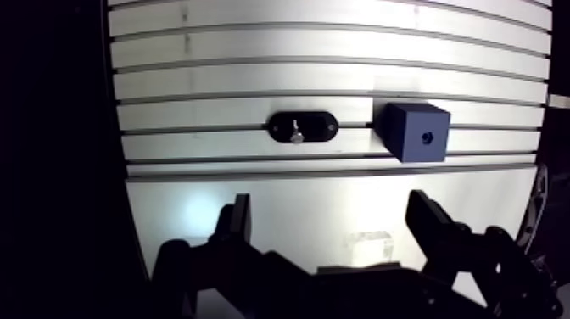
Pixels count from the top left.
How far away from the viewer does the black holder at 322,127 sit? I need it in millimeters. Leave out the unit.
473
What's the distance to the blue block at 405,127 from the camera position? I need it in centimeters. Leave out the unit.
42
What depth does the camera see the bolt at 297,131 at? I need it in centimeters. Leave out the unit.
45
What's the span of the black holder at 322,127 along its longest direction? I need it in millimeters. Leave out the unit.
111
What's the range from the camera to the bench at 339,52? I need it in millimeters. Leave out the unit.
447
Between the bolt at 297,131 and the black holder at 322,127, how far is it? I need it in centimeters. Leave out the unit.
5
